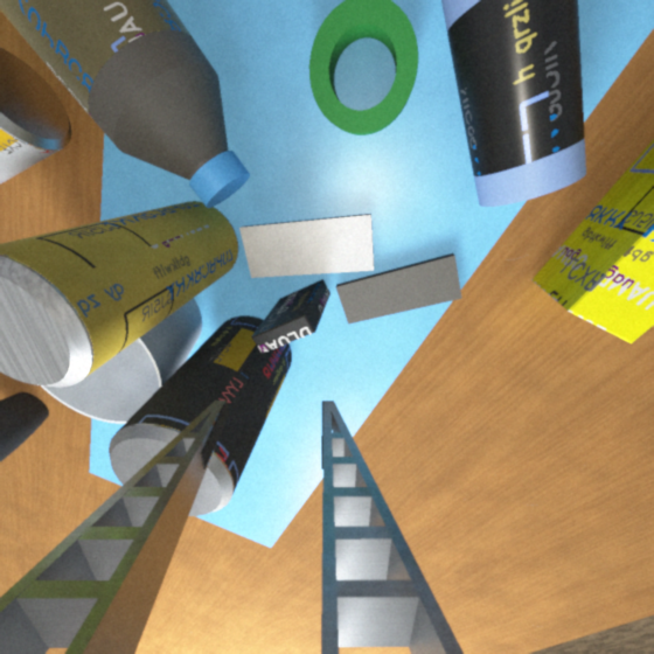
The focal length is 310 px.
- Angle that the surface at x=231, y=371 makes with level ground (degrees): 90
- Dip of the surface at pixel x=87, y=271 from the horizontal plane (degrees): 90
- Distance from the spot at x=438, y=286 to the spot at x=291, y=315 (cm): 9.8
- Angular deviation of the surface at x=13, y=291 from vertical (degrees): 89
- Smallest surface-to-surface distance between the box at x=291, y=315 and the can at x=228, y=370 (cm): 1.5
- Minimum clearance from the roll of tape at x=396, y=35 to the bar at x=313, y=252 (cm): 4.2
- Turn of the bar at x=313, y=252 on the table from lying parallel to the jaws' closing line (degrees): 7
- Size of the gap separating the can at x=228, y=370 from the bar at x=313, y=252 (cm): 3.2
